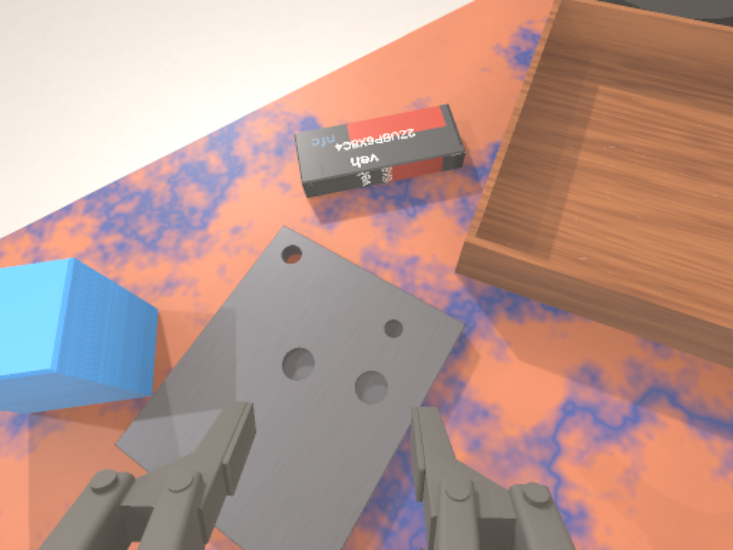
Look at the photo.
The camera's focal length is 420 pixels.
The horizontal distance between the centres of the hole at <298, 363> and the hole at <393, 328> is 43 millimeters.
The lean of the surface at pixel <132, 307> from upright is 0 degrees.
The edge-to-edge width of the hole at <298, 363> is 14 millimeters.
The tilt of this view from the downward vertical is 23 degrees.
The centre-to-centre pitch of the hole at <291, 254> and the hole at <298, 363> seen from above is 52 millimeters.
